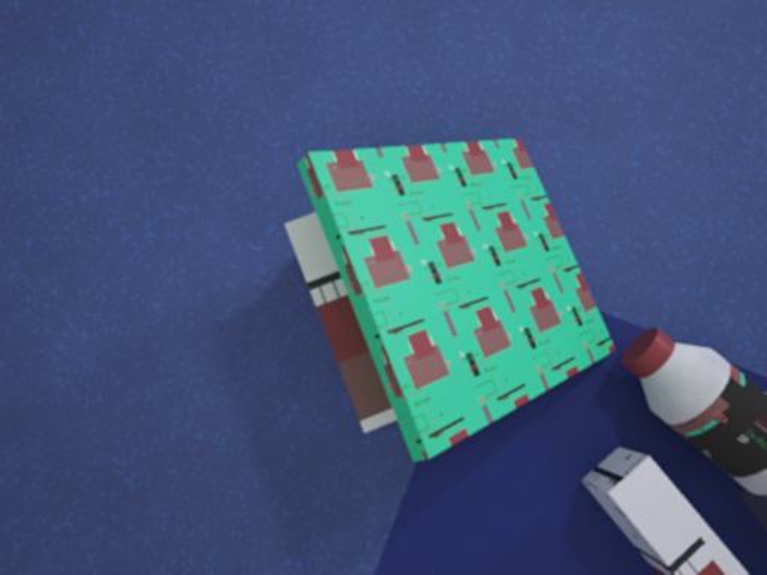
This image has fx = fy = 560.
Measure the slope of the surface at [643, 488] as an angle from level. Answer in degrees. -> 0
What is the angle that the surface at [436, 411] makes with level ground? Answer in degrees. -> 35
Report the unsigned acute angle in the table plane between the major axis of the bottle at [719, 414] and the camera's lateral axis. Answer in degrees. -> 40
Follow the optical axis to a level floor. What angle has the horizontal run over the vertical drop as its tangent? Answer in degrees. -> 9
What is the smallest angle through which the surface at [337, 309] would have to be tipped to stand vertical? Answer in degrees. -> 90
